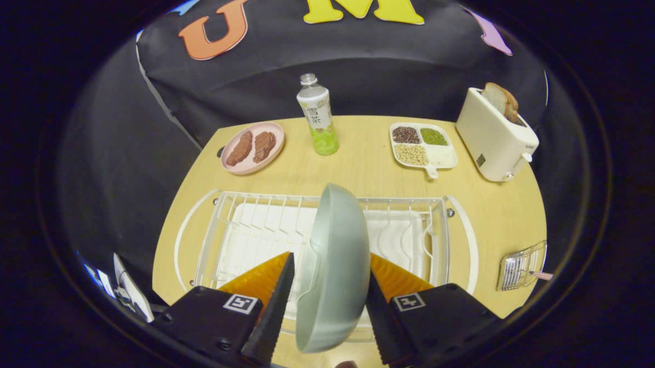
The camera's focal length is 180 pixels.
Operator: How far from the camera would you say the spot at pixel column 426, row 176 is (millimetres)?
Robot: 359 millimetres, roughly.
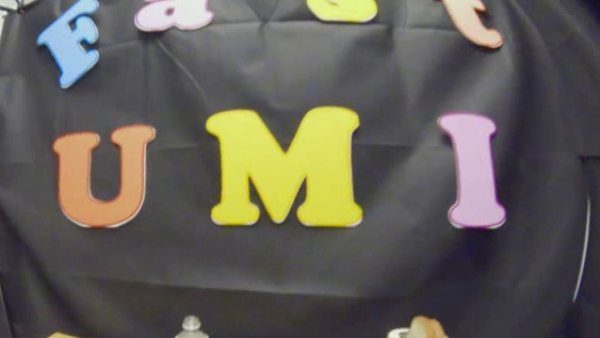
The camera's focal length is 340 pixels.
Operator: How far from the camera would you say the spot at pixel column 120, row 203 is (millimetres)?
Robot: 759 millimetres, roughly.
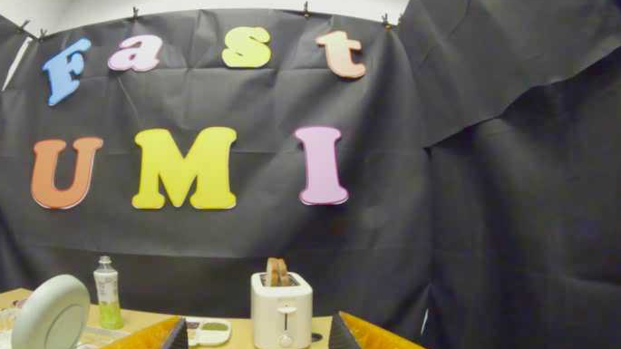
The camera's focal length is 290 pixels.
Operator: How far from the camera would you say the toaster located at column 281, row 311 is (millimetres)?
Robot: 508 millimetres, roughly.
